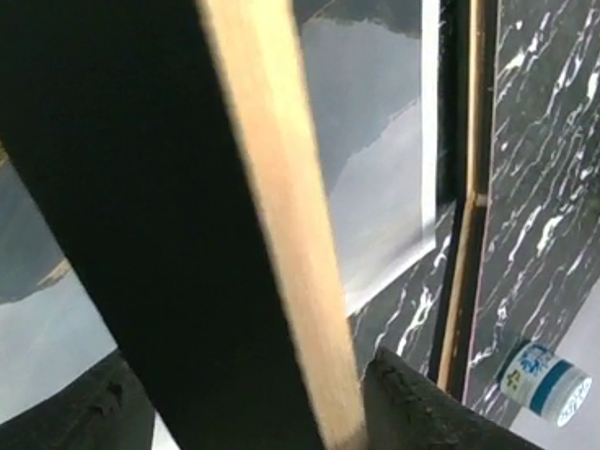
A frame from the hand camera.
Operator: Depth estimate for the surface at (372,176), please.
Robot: I'd estimate 39.5 cm.
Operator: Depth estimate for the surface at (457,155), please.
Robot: I'd estimate 45.6 cm.
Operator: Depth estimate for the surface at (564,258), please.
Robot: I'd estimate 72.2 cm.
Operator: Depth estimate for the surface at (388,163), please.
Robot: I'd estimate 39.9 cm.
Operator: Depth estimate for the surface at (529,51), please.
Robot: I'd estimate 47.4 cm.
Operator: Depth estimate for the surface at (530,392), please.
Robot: I'd estimate 72.2 cm.
